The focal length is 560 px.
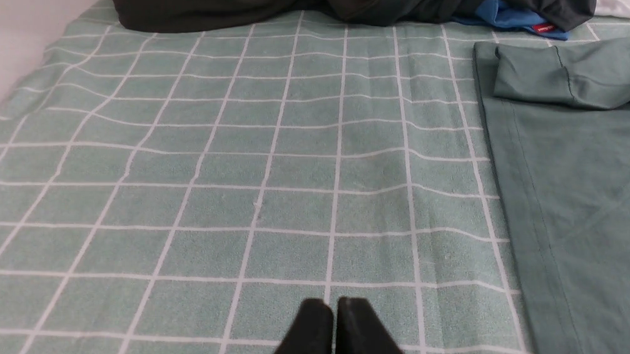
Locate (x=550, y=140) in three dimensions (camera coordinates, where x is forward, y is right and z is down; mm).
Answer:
(401, 167, -26)

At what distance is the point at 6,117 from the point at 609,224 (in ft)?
1.393

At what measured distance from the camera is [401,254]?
0.312 metres

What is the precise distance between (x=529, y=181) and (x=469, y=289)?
10.8cm

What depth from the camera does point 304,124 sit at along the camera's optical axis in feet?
1.407

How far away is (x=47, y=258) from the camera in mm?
318

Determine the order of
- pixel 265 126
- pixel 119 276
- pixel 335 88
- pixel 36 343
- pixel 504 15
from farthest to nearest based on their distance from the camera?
pixel 504 15, pixel 335 88, pixel 265 126, pixel 119 276, pixel 36 343

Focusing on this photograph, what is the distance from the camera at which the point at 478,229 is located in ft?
1.076

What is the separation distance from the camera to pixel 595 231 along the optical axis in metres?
0.325

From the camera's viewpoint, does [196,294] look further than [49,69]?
No

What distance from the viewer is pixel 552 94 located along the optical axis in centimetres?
44.3

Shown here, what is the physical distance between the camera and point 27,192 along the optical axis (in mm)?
367

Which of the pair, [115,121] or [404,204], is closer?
[404,204]

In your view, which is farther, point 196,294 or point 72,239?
point 72,239

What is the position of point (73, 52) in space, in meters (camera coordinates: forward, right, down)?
(0.533, -0.223, -0.115)

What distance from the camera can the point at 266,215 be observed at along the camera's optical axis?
0.344 m

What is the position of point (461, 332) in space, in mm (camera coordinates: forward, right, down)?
(269, 70, 75)

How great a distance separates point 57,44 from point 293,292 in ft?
1.277

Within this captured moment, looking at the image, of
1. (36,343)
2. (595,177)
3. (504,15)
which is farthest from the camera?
(504,15)

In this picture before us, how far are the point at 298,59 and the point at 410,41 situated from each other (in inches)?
4.35

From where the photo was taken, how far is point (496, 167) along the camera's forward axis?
37.7 cm

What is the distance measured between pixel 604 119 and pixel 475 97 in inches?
3.75

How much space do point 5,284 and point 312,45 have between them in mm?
341
